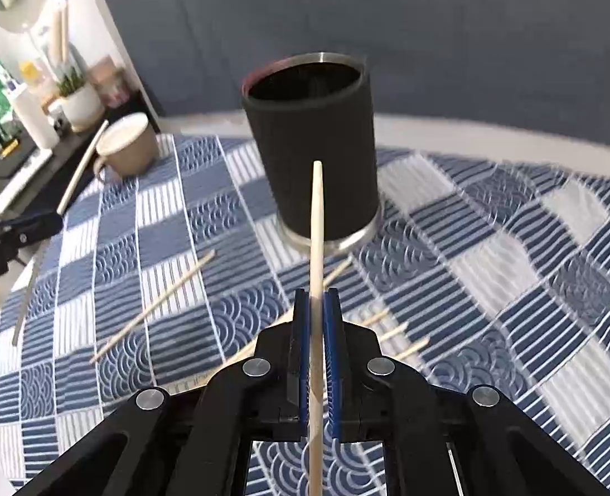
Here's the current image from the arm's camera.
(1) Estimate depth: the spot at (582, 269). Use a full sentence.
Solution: The spot at (582, 269) is at a depth of 259 mm.
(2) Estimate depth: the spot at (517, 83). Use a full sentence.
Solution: The spot at (517, 83) is at a depth of 332 mm.
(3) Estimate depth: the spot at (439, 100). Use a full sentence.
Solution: The spot at (439, 100) is at a depth of 402 mm.
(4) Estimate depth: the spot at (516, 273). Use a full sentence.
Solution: The spot at (516, 273) is at a depth of 279 mm.
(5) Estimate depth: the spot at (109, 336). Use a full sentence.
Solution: The spot at (109, 336) is at a depth of 325 mm.
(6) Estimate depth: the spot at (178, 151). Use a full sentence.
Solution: The spot at (178, 151) is at a depth of 515 mm.
